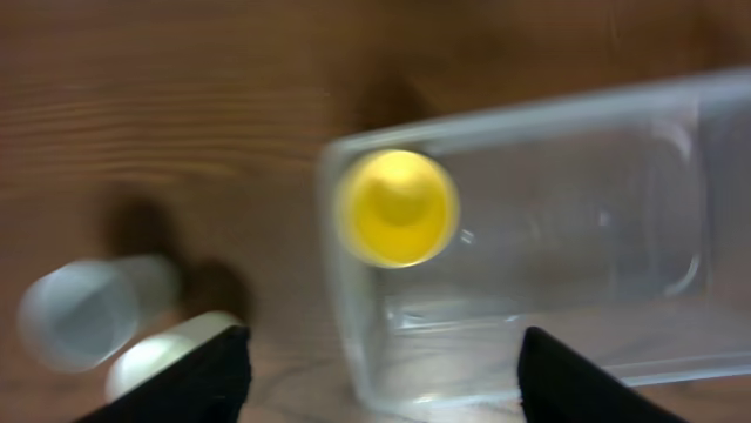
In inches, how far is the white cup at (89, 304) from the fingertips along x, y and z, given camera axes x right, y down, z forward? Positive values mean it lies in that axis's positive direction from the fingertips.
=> (-9.6, 1.7, 8.8)
